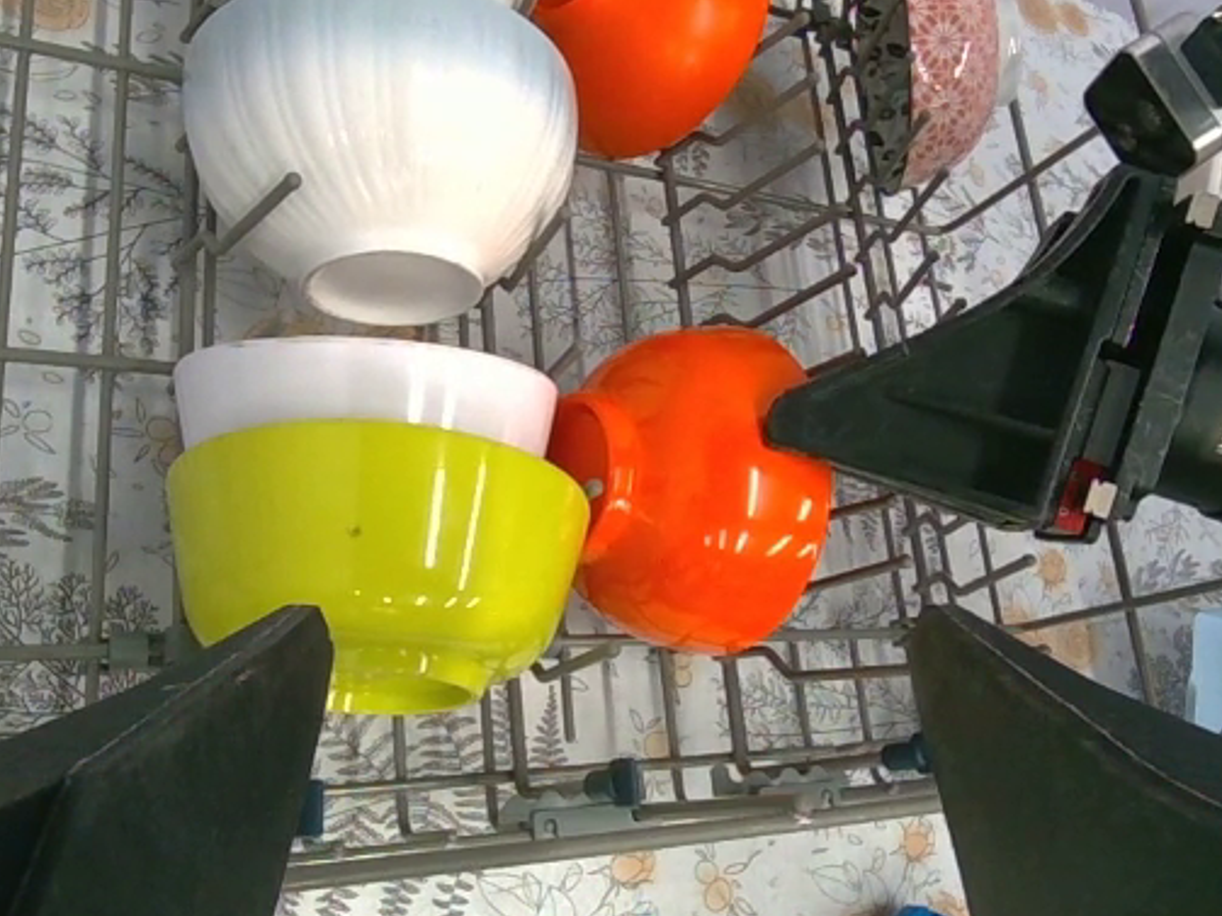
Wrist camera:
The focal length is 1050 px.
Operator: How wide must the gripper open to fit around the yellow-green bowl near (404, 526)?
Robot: 9.8 centimeters
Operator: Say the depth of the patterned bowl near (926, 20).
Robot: 41.8 centimeters
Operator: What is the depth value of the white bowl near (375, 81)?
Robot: 27.0 centimeters
